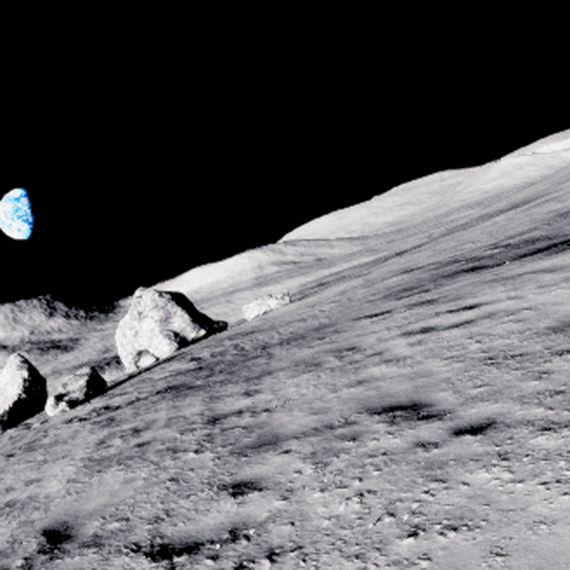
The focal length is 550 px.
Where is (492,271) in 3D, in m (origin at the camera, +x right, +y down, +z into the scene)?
(4.74, -0.27, 12.75)

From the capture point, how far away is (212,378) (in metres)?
13.1

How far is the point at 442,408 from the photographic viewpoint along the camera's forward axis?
18.8 feet

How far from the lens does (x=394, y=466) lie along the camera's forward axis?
4749mm

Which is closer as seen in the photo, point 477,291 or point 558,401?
point 558,401

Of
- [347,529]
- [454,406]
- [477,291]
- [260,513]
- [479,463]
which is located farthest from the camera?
[477,291]

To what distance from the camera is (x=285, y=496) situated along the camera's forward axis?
16.3 ft

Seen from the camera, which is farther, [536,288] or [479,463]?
[536,288]

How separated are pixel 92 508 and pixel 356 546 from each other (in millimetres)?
4101

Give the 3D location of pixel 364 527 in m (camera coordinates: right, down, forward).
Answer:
(0.58, 1.79, 3.98)

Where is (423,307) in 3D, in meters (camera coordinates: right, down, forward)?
(2.84, 0.50, 11.40)

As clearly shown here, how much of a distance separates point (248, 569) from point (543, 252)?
11.0 m

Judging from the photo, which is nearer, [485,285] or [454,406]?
[454,406]

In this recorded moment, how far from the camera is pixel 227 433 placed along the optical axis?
7697 mm

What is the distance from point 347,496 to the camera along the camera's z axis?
178 inches

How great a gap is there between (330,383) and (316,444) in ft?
7.78

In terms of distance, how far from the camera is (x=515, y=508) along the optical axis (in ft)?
11.8

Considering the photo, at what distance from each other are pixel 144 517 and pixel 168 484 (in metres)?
0.78

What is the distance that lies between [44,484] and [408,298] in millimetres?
8788

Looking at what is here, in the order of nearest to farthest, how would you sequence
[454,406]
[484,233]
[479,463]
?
[479,463] → [454,406] → [484,233]

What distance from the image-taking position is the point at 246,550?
167 inches

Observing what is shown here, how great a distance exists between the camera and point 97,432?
1204 centimetres

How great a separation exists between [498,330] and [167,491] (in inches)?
193
